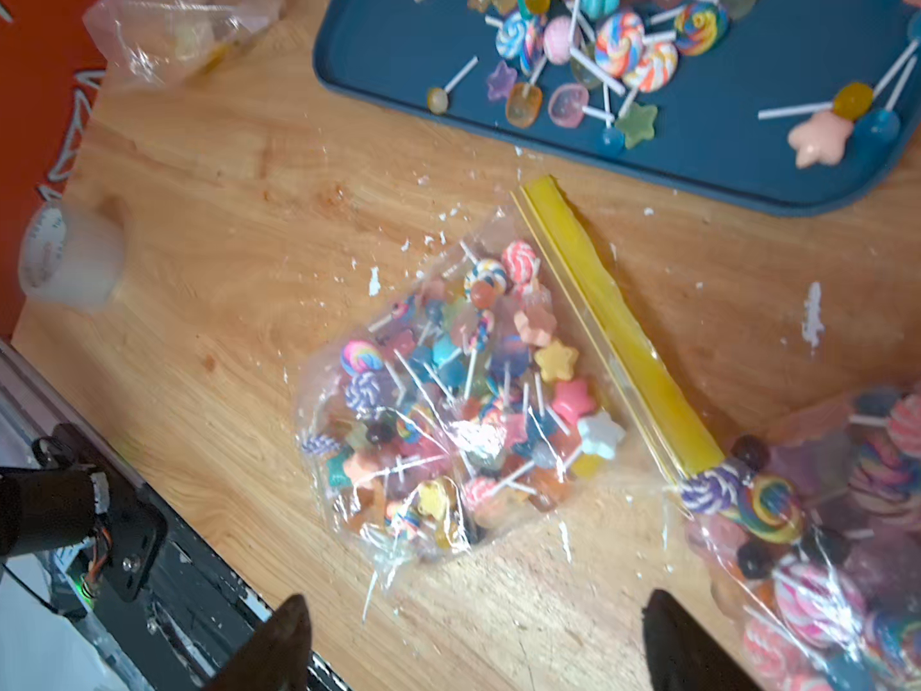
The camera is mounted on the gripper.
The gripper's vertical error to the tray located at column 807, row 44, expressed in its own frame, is one hundred twenty-seven millimetres up.
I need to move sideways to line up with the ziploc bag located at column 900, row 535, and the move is one hundred fifty millimetres to the right.
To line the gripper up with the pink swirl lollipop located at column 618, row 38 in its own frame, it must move one hundred thirty-five millimetres up.
